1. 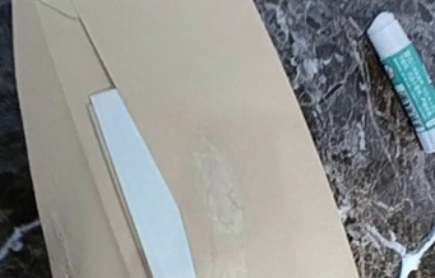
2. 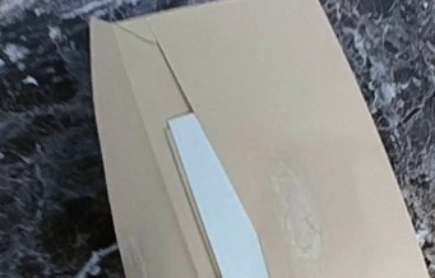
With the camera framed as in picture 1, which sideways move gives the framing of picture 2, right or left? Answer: Left
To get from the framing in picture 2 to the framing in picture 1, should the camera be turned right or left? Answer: Right
